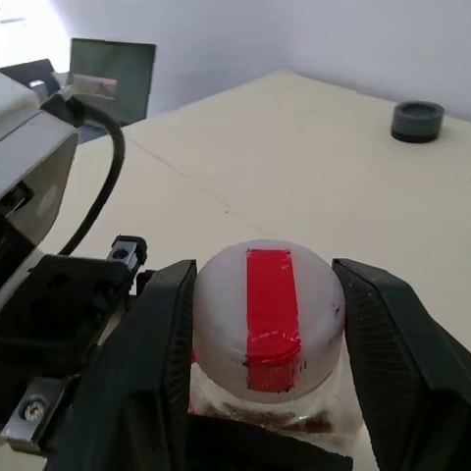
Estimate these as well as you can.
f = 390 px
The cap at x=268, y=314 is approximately 34 millimetres in width.
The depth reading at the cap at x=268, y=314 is 84 millimetres.
